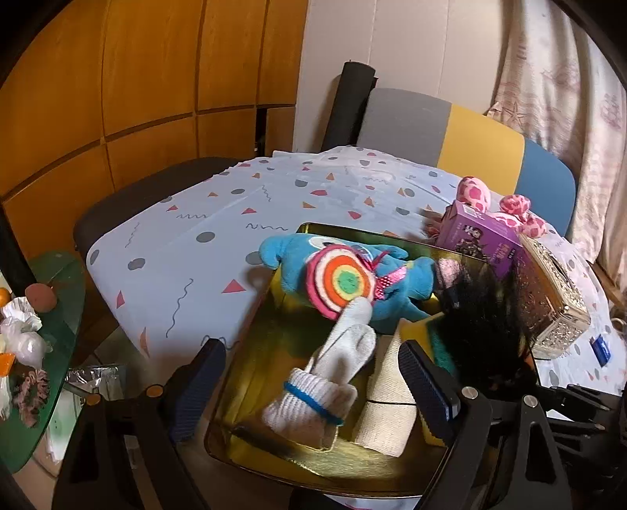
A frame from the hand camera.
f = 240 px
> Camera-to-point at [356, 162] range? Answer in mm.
663
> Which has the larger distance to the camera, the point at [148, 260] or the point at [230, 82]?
point at [230, 82]
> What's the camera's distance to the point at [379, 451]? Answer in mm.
134
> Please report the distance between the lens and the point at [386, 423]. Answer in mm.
145
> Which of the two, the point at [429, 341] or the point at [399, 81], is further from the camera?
point at [399, 81]
